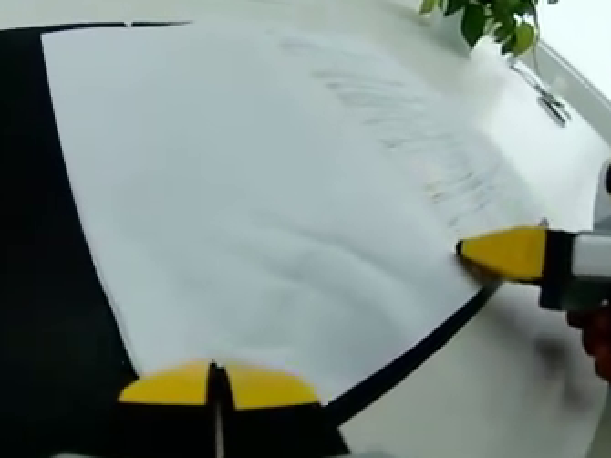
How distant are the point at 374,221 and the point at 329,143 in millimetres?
65

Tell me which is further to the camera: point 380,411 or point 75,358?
point 380,411

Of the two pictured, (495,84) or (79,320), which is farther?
(495,84)

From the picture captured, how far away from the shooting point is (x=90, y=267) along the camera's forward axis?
0.425 ft

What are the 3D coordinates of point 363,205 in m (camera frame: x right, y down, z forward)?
(0.033, -0.013, 0.213)

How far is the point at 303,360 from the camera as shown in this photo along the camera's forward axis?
5.59 inches

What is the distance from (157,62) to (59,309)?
18.9cm

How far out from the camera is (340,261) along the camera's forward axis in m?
0.180

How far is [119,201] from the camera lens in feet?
0.499

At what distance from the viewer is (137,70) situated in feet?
0.721

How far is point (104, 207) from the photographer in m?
0.147

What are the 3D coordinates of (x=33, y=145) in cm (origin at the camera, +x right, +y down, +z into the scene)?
(-13.1, -3.9, 15.0)

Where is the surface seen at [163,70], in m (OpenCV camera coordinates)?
(-0.093, -0.107, 0.229)

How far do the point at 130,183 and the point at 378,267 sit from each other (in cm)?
12.4

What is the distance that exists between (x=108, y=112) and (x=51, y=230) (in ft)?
0.285

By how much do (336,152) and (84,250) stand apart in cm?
15.9

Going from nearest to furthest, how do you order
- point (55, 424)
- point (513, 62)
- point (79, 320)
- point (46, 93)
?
point (55, 424), point (79, 320), point (46, 93), point (513, 62)

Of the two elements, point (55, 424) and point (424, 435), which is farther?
point (424, 435)

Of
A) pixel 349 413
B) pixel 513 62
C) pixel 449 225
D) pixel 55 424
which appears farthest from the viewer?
pixel 513 62

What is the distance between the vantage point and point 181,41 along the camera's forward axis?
10.45 inches

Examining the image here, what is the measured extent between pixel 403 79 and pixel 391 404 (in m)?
0.347

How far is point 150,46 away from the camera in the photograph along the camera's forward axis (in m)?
0.245

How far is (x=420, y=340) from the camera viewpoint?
16.8 cm
